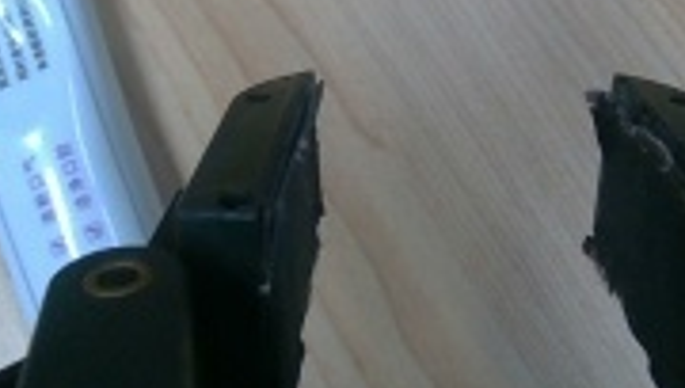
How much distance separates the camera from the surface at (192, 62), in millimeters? 187 millimeters
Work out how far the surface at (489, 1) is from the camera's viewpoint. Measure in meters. 0.193 meters
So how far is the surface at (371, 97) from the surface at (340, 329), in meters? 0.052 meters
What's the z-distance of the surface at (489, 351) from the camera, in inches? 7.3 inches
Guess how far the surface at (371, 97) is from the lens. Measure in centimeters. 18.9 centimeters
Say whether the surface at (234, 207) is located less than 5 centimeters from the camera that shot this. no
